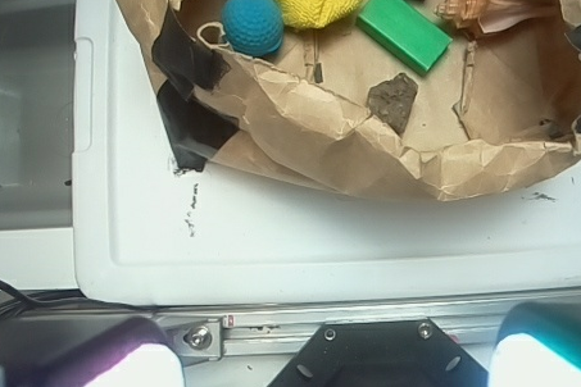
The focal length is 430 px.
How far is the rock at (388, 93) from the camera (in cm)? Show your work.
Real span ≈ 2.8 cm
Opposite edges: (377, 84), (410, 110)
Span in the image = sqrt((410 - 377)^2 + (110 - 84)^2) = 42 px
Depth = focal length * real span / span in the image = 430 * 2.8 / 42 = 28.7 cm
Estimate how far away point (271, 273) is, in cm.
28.9
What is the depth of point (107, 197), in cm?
29.1
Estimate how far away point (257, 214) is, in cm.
29.2
